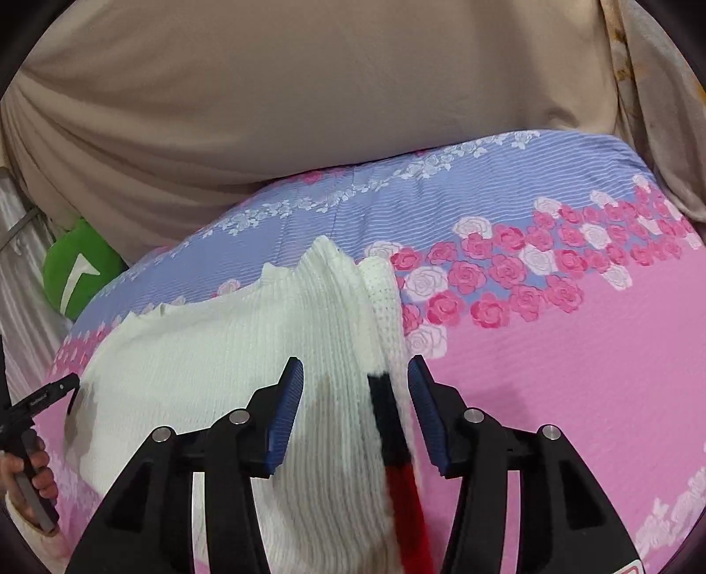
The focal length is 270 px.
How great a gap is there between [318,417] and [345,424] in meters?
0.016

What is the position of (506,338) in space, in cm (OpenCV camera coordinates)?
(10.5, 2.9, 16.8)

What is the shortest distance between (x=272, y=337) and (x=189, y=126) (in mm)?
388

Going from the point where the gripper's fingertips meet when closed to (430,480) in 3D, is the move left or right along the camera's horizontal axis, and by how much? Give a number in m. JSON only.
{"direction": "right", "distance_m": 0.042}

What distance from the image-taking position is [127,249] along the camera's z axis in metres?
0.561

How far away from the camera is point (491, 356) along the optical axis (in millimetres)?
164

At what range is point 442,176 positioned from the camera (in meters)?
0.303

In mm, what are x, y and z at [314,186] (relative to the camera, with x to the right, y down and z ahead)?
(-65, -177, 415)

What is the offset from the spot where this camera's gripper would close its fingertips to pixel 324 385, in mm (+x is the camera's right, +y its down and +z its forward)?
(-18, 12, 13)

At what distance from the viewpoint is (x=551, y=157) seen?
24.8cm

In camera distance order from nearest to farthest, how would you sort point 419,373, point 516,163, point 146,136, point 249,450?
1. point 249,450
2. point 419,373
3. point 516,163
4. point 146,136

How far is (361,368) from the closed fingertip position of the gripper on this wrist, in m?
0.009

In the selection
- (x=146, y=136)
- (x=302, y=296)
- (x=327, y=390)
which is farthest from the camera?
(x=146, y=136)

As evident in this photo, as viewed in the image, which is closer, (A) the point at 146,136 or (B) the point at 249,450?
(B) the point at 249,450

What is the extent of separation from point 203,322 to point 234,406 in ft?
0.367

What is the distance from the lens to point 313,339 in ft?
0.552

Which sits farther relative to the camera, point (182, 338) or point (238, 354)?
point (182, 338)

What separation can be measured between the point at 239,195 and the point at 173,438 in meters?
0.547

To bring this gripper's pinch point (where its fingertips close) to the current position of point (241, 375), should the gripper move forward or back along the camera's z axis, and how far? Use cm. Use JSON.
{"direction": "forward", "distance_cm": 4.4}

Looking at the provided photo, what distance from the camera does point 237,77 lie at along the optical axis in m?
0.268

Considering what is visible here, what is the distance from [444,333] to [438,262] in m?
0.071

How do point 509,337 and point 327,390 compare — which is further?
point 509,337

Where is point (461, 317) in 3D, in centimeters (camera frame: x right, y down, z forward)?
(7.9, 1.6, 19.0)

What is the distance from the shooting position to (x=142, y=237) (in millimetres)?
546

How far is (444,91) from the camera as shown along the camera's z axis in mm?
293

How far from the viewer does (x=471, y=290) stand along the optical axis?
7.94 inches

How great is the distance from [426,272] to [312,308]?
0.335ft
